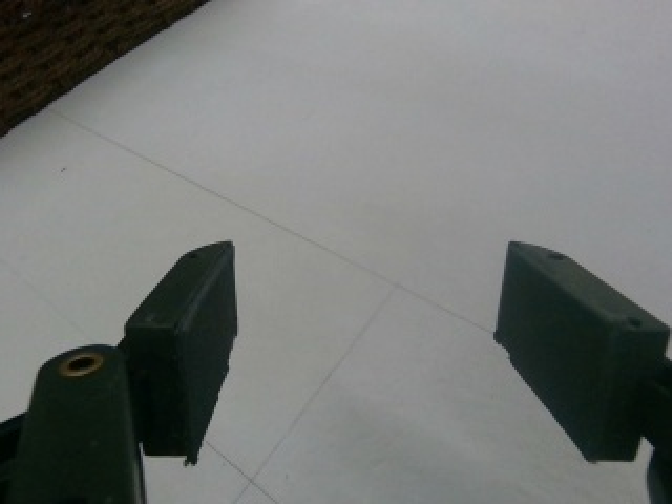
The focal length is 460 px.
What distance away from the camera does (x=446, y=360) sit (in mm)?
169

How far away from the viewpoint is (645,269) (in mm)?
181

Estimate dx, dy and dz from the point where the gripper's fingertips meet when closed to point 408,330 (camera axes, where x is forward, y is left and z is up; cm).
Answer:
(6.6, -2.2, -2.2)

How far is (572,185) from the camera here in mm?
213

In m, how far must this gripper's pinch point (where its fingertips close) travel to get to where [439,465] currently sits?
0.07

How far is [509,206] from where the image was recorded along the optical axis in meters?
0.21

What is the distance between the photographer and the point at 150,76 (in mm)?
322

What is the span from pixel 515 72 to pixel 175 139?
0.21 meters

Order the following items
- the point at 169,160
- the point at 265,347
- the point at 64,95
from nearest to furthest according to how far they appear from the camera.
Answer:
the point at 265,347 < the point at 169,160 < the point at 64,95

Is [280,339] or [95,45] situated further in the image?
[95,45]

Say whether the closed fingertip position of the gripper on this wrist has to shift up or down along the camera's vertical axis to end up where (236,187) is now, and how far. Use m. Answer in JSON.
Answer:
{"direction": "up", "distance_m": 0.042}

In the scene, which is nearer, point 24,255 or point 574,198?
point 574,198

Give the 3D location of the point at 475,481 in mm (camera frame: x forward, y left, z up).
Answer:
(143, -44, -72)

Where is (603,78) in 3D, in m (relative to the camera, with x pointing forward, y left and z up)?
(0.258, -0.151, 0.098)

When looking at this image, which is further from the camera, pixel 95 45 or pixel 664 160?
pixel 95 45

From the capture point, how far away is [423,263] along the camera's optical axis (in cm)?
19.7

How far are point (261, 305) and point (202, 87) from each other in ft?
0.60

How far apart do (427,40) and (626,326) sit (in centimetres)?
28.2

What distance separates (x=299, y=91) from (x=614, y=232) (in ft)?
0.63

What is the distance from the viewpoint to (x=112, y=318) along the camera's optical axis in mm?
199

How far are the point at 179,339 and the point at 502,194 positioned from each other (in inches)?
7.24

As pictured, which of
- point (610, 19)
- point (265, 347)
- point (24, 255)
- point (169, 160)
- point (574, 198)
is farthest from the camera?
point (610, 19)

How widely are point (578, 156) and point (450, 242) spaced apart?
0.08m

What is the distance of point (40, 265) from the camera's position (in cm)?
22.3

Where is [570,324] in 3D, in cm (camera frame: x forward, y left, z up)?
(7.9, -4.0, -1.3)

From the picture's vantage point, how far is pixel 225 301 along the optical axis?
0.304ft

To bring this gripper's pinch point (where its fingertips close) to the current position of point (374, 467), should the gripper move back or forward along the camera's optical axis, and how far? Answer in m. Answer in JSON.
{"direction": "forward", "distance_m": 0.037}
